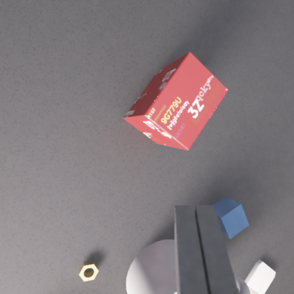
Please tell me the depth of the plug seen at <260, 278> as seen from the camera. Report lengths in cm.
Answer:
about 30.8 cm
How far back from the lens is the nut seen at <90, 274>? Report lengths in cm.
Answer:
about 24.3 cm
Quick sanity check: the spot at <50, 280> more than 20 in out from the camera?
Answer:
no
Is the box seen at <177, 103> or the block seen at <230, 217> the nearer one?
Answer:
the box
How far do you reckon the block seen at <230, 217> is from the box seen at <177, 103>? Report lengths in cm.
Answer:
about 15.5 cm
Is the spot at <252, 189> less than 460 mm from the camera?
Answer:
yes
